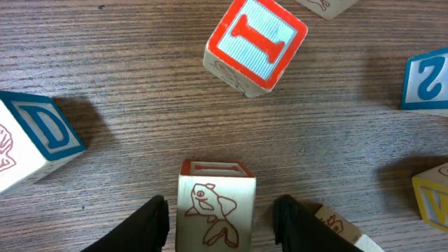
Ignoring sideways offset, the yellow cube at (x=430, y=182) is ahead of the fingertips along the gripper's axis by 1 inch.
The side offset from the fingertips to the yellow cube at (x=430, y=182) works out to 4 inches to the right.
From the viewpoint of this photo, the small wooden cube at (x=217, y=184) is 3 inches away.
